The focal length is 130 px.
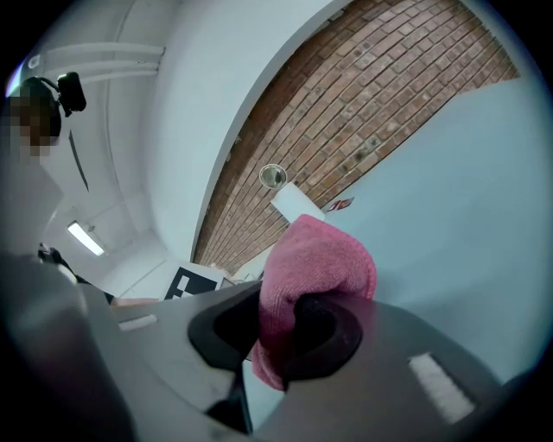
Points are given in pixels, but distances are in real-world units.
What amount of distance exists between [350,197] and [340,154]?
0.753ft

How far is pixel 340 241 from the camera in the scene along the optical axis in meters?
0.09

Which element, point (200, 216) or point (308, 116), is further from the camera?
point (200, 216)

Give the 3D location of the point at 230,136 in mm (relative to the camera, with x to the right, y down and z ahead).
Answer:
(-281, -464, 654)

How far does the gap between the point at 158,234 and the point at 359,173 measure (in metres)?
4.51

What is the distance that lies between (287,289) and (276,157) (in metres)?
0.74

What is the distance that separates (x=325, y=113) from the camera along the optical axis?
0.49 m

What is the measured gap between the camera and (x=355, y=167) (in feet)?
1.79

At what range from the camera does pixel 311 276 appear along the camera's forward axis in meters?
0.07

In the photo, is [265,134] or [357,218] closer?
[357,218]

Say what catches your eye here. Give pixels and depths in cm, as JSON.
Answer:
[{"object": "cloth", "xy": [316, 259], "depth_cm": 8.0}]

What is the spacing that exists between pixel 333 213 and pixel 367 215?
0.20m

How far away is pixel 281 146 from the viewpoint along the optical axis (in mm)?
660

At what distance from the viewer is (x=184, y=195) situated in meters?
1.12

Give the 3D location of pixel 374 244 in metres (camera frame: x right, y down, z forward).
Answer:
(0.179, 0.052, 0.211)

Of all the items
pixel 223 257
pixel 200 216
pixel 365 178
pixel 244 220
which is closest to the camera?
pixel 365 178

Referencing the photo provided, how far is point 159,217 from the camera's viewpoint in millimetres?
2042

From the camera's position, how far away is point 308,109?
511 mm
